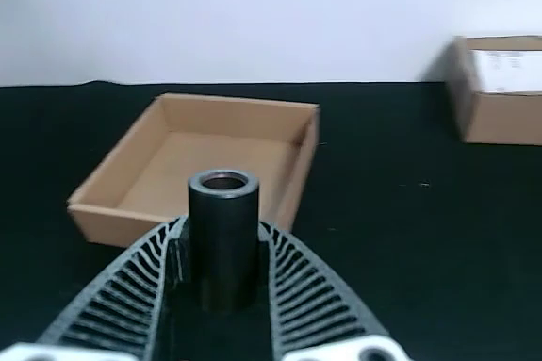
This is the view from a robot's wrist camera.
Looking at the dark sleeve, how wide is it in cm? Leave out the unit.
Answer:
1.9
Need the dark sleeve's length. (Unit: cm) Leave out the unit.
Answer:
4.0
